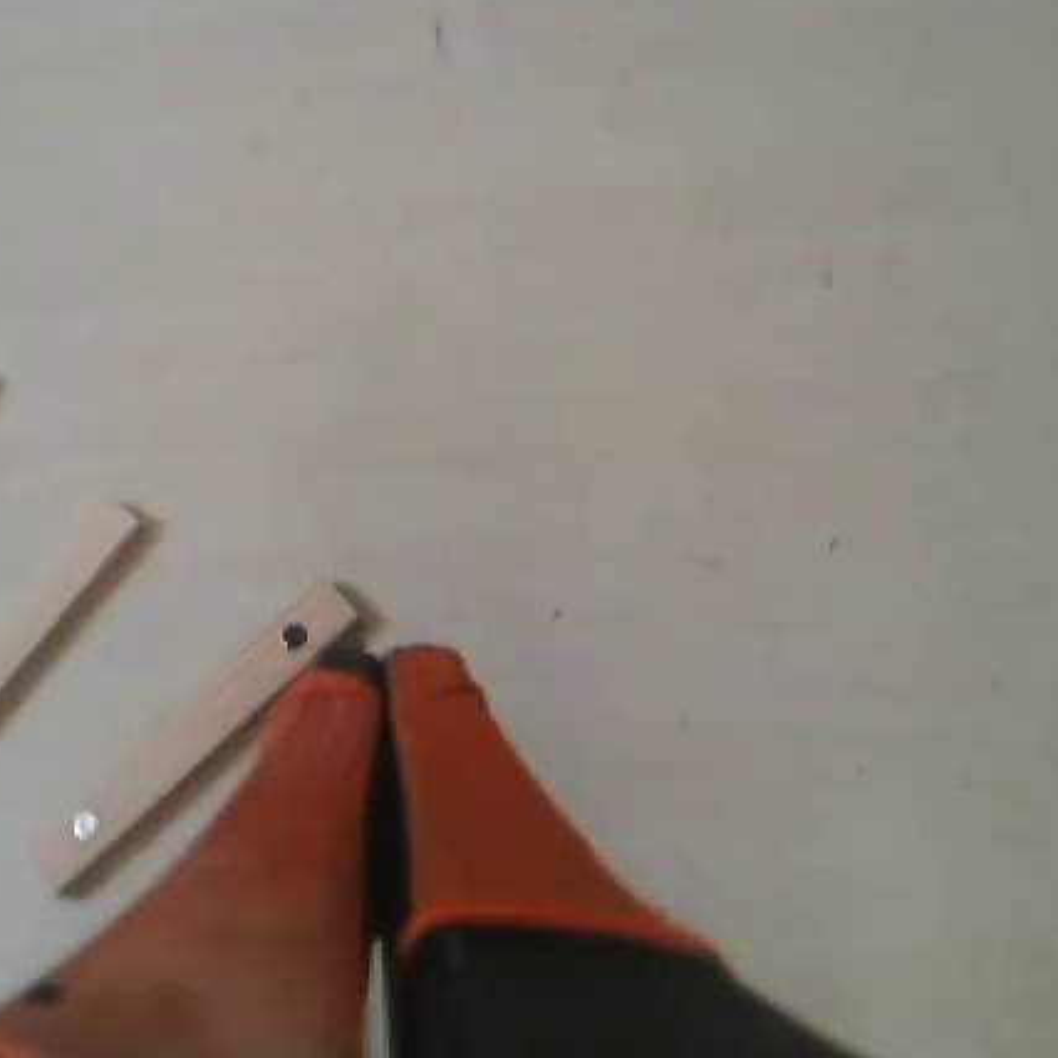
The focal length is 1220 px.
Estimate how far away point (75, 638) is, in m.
0.373
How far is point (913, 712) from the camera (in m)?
0.309
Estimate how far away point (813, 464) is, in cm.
34.7
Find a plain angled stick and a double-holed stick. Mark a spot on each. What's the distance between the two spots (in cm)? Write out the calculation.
Plain angled stick: at (13, 665), depth ≈ 36.9 cm
Double-holed stick: at (199, 737), depth ≈ 34.4 cm
Gap across the image ≈ 6.2 cm
Depth gap = 36.9 - 34.4 = 2.5 cm
Total distance = sqrt(gap across the image^2 + depth gap^2) = sqrt(6.2^2 + 2.5^2) = 6.7 cm
